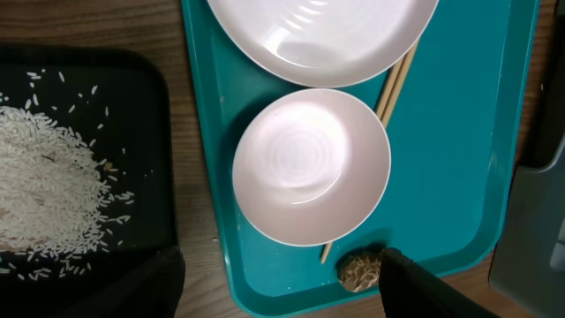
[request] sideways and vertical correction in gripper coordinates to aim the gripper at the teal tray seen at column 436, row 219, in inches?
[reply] 7 to the right, 5 down
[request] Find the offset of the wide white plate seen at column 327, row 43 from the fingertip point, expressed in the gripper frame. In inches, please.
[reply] 1 to the right, 2 up, 7 forward
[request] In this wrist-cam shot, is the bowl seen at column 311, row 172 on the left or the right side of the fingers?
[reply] right
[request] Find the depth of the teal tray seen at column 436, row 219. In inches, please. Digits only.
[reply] 12
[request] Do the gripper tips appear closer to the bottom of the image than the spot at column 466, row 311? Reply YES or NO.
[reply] NO
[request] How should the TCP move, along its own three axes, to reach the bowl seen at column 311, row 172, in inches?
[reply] 1 to the right, 2 down, 6 forward
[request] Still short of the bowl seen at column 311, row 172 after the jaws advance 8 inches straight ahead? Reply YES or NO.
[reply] NO
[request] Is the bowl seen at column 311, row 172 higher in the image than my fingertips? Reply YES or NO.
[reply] YES
